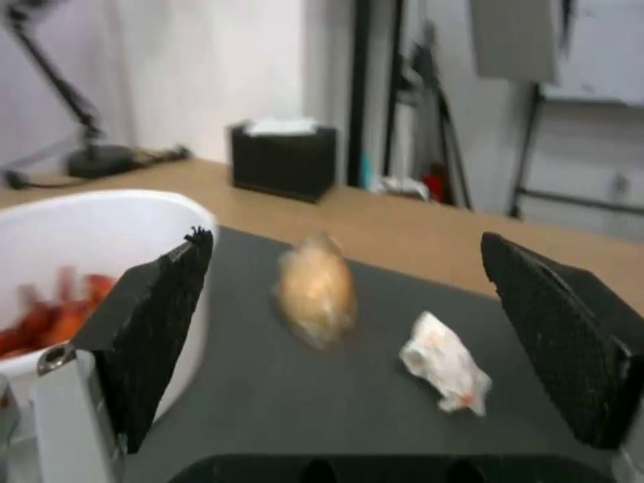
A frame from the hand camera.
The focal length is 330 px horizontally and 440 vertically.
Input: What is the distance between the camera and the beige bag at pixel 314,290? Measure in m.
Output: 0.343 m
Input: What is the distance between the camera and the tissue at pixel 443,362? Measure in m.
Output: 0.281 m
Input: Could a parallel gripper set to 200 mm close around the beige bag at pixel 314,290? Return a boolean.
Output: true
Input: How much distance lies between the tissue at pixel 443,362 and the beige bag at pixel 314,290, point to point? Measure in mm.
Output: 135 mm
